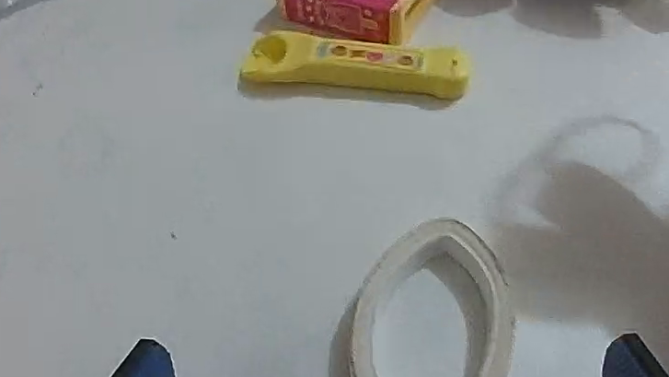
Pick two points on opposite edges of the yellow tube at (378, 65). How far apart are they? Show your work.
Physical size ≈ 7.8 cm
Edges: (246, 57), (470, 72)
Size in pixels = √((470 - 246)² + (72 - 57)²) = 225 px
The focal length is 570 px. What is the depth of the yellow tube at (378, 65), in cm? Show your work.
Depth = focal length × physical size / size in pixels = 570 × 7.8 / 225 = 19.8 cm
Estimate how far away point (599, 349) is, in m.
0.137
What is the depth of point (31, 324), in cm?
13.7
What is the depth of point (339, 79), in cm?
18.5
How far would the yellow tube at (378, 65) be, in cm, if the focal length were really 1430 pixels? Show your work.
Depth = focal length × physical size / size in pixels = 1430 × 7.8 / 225 = 49.6 cm
